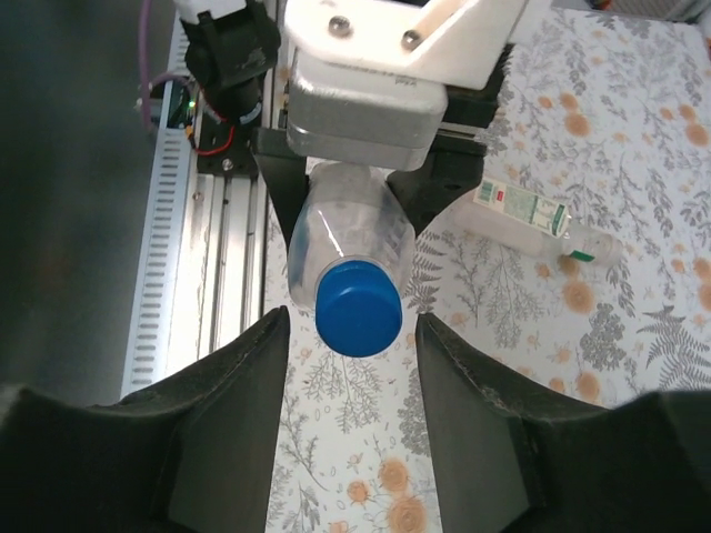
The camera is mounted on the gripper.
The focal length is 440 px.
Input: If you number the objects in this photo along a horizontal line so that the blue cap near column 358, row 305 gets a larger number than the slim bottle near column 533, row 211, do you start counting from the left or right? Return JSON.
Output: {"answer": "right"}
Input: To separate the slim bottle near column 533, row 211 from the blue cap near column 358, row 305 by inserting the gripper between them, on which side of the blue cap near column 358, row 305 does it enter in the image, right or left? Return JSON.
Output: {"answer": "right"}
